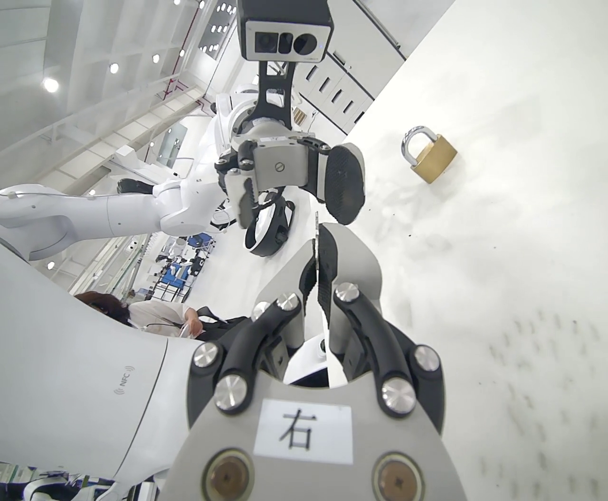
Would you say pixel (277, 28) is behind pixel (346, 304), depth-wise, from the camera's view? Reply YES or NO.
YES
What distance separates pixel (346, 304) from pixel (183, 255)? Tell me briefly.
The actual distance between pixel (346, 304) and pixel (183, 255) is close to 5.347 m.
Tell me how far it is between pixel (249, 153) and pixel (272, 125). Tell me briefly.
The real-world distance between pixel (249, 153) and pixel (272, 125) is approximately 0.058 m.
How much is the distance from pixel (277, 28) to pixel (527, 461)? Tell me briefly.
The 3D distance between pixel (277, 28) and pixel (527, 461) comes to 0.304 m.
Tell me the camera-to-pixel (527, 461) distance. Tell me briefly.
The camera sees pixel (527, 461) at a depth of 0.103 m.
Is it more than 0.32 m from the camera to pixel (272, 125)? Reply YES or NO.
NO
